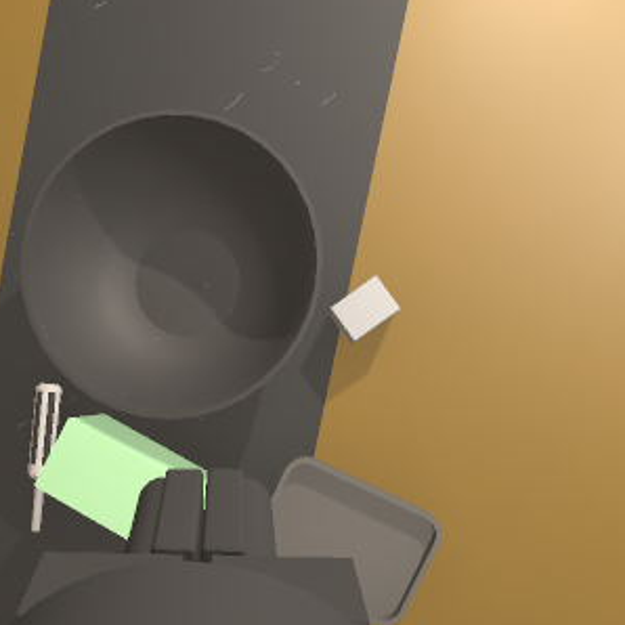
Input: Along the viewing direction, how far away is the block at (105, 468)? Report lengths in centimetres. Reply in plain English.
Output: 36.5 centimeters, roughly.
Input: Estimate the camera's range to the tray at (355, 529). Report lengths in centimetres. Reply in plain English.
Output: The camera is 42.7 centimeters from the tray at (355, 529).
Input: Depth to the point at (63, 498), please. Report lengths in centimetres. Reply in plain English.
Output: 36.2 centimeters.
